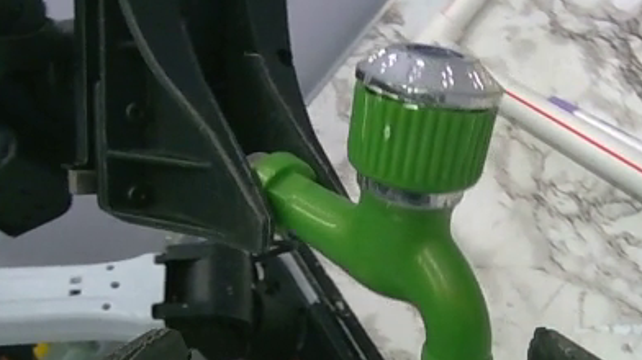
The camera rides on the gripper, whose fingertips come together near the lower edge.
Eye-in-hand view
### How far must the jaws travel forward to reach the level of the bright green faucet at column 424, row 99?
1.7 inches

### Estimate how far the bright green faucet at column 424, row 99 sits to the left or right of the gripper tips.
right by 0.6 inches

